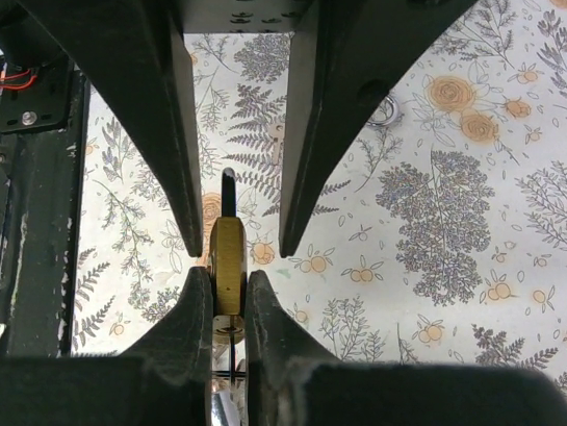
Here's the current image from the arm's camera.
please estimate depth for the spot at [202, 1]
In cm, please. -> 11.8 centimeters
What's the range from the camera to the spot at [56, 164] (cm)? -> 39.8 centimeters
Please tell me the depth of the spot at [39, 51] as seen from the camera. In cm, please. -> 42.4 centimeters
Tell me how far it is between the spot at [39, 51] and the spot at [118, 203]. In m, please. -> 0.186 meters
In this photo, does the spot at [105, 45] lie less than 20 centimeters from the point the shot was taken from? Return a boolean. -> true
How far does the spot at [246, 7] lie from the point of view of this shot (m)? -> 0.125 meters
